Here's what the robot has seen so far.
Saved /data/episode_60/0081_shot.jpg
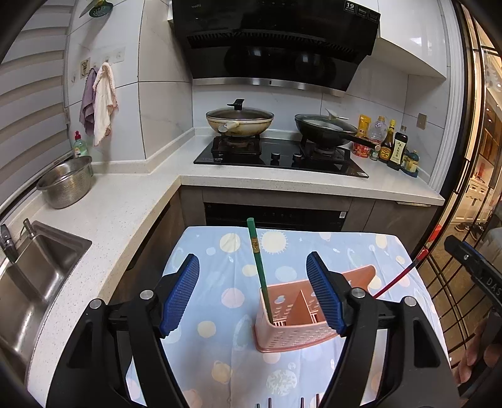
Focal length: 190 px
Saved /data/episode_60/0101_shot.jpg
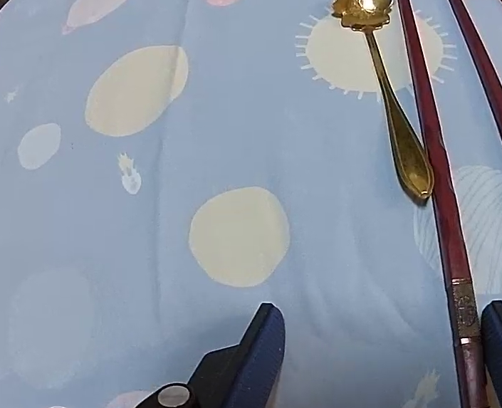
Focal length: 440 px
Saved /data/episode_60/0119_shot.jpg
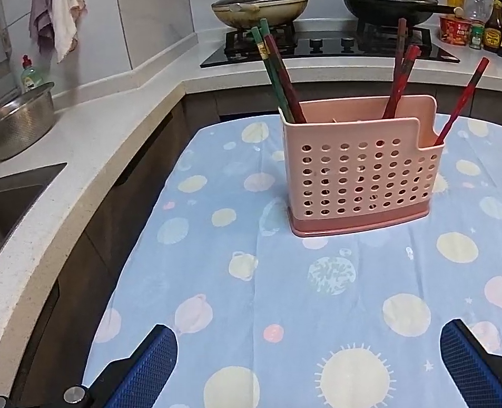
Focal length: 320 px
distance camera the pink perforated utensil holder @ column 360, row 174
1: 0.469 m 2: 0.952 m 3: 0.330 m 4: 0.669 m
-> 3
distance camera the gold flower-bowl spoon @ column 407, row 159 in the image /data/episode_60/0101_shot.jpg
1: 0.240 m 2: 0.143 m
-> 2
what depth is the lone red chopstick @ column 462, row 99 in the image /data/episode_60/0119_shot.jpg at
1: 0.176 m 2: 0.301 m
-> 2
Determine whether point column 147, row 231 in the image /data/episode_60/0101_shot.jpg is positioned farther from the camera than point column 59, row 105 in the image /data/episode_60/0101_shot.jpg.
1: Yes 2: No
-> 2
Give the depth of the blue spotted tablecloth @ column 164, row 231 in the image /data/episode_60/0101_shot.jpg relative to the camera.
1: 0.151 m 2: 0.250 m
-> 1
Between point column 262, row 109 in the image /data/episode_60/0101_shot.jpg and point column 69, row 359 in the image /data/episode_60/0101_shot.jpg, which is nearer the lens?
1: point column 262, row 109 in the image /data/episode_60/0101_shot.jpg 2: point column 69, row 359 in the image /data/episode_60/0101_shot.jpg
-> 2
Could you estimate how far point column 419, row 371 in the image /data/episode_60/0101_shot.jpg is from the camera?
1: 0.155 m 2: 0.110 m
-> 2
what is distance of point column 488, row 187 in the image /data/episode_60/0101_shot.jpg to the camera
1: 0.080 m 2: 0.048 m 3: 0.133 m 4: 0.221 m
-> 3
